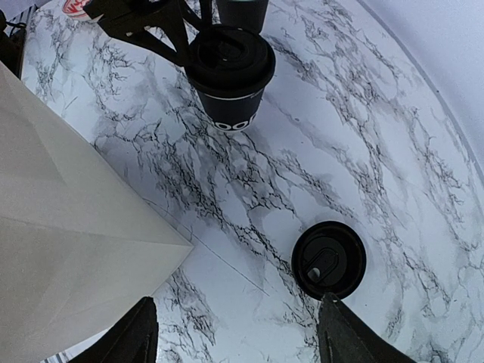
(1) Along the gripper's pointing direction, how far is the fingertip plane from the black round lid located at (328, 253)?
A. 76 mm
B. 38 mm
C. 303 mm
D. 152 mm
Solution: D
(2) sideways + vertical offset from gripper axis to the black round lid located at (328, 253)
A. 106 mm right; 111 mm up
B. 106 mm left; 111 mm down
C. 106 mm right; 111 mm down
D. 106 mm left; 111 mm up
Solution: C
